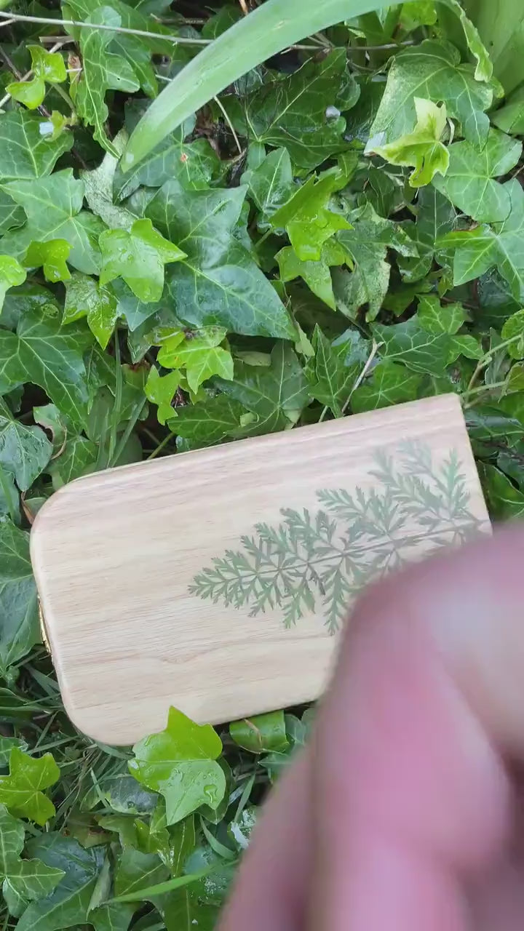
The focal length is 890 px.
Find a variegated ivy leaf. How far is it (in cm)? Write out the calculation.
Position in the image: (435, 86)
Endpoints: (380, 102), (488, 84)
Span in the image = √((488 - 380)² + (102 - 84)²) = 109 px
Physical span ≈ 3.8 cm
Depth = focal length × physical span / span in the image = 890 × 3.8 / 109 = 31.0 cm
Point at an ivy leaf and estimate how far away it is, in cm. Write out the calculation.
Position in the image: (216, 263)
Endpoints: (168, 182), (257, 334)
Span in the image = √((257 - 168)² + (334 - 182)²) = 176 px
Physical span ≈ 6.2 cm
Depth = focal length × physical span / span in the image = 890 × 6.2 / 176 = 31.4 cm
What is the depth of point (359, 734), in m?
0.148
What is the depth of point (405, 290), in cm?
35.1
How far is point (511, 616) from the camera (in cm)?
15.3
